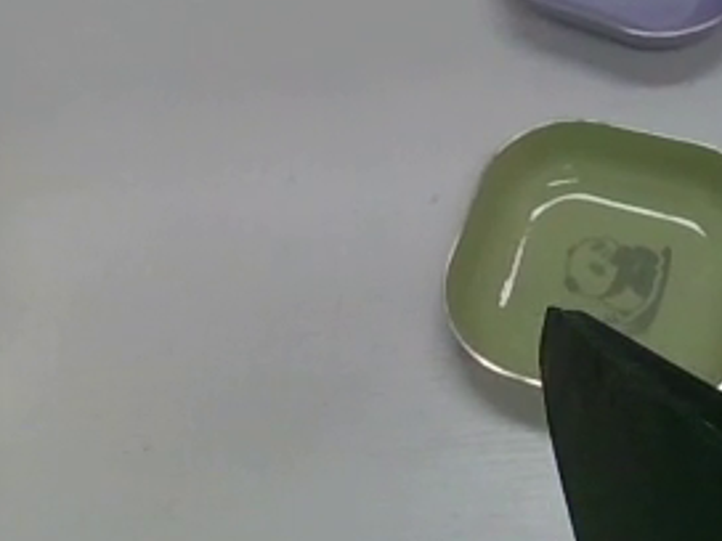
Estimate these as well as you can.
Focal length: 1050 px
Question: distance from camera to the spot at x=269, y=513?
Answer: 0.524 m

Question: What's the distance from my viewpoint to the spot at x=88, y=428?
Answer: 0.564 m

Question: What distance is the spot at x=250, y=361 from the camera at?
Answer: 0.560 m

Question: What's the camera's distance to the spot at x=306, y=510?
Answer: 0.520 m

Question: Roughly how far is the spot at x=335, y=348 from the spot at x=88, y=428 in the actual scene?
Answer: 0.141 m

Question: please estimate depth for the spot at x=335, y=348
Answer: 0.554 m

